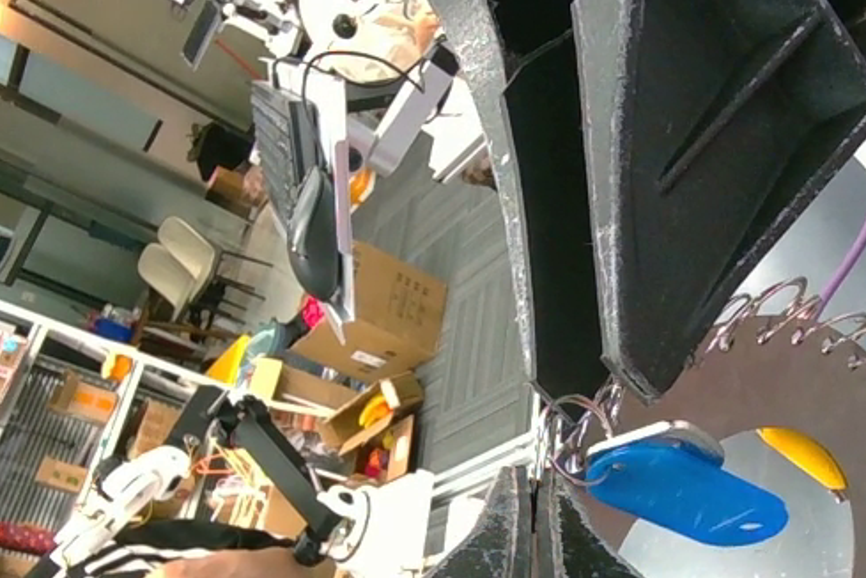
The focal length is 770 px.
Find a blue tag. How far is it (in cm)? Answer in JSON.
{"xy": [656, 481], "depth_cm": 15.3}
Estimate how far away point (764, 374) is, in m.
0.171
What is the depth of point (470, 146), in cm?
133.6
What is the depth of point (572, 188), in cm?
15.6
